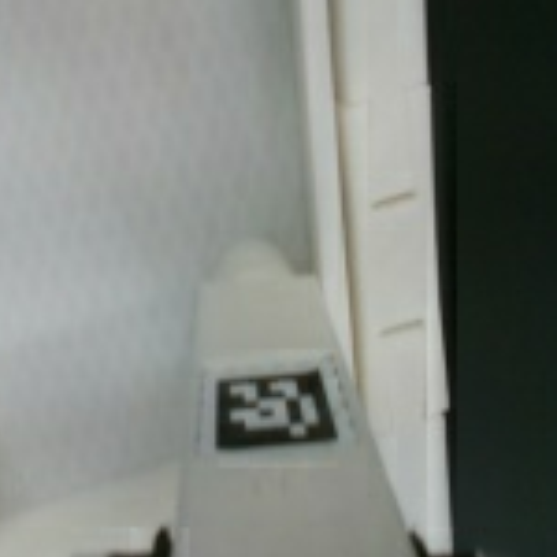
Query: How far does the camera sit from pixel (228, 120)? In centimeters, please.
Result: About 17.2cm from the camera.
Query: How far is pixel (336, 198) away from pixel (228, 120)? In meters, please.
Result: About 0.038m apart.
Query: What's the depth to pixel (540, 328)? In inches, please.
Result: Maybe 7.5in.
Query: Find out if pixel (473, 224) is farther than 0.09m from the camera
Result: Yep
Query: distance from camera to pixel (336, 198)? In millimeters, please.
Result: That's 153mm.
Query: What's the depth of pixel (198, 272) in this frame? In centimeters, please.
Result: 17.7cm, roughly.
